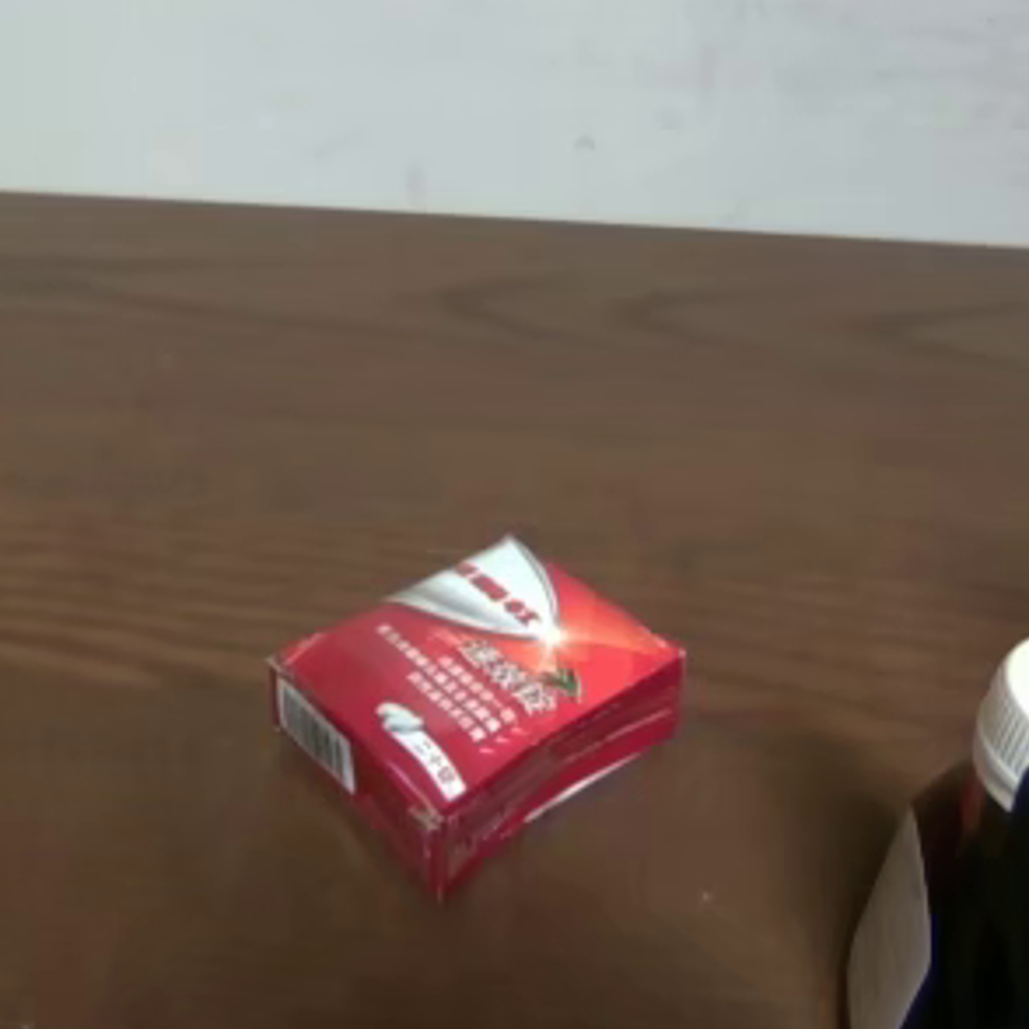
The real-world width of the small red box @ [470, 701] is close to 8.4 centimeters.
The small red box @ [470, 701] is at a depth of 27.9 centimeters.
